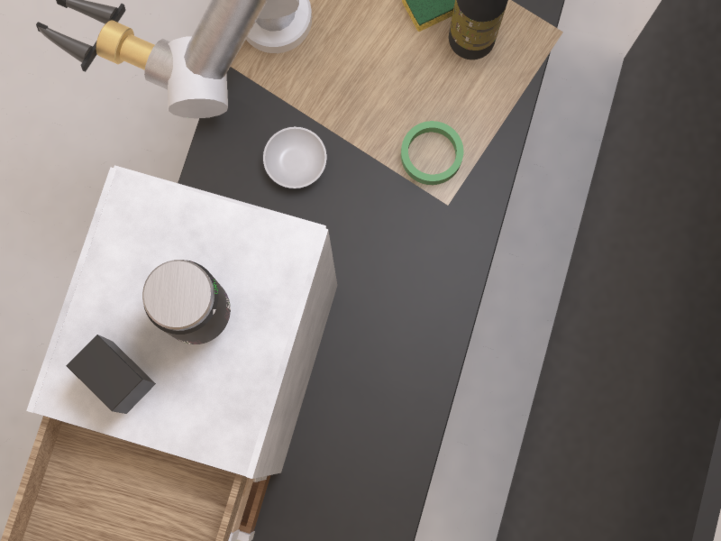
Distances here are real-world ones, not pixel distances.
Q1. Calculate the distance from the spot at pixel column 563, row 394 to the spot at pixel column 406, row 154.
A1. 0.63 m

Q2. Which has more distance from the camera: the spot at pixel column 471, row 513 or the jar at column 186, row 301?
A2. the spot at pixel column 471, row 513

Q3. please estimate depth for the box at column 111, row 374
A3. 1.12 m

Q4. Is the spot at pixel column 524, row 264 nearer to the point the photo was taken from than the bowl at column 295, row 157?
A4. no

Q5. Which of the spot at pixel column 301, row 333 and the spot at pixel column 406, row 154 is at the greater distance from the camera?
A5. the spot at pixel column 406, row 154

Q6. Compare the depth of the spot at pixel column 226, row 438 and the spot at pixel column 178, row 64. Which is farther?
A6. the spot at pixel column 178, row 64

Q7. the depth at the spot at pixel column 563, row 394?
A7. 1.99 m

